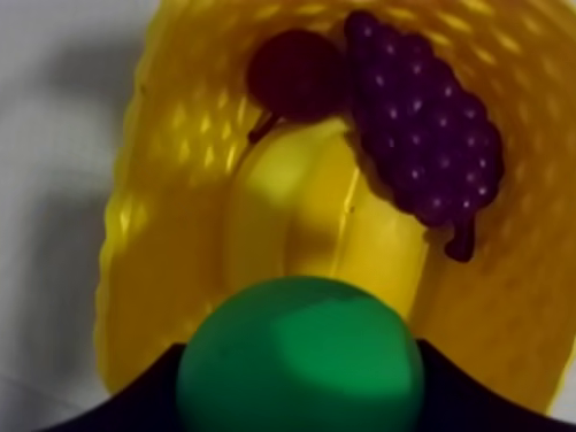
[INFO] spatial distance the glossy yellow banana at (305, 207) to the small red fruit at (293, 71) (metres): 0.071
[INFO] point (446, 97) depth value (metres): 0.204
[INFO] farther target (the small red fruit at (293, 71), point (532, 108)): small red fruit at (293, 71)
[INFO] shallower of the glossy yellow banana at (305, 207) and point (497, 284): point (497, 284)
[INFO] depth at point (300, 56) (metres): 0.213
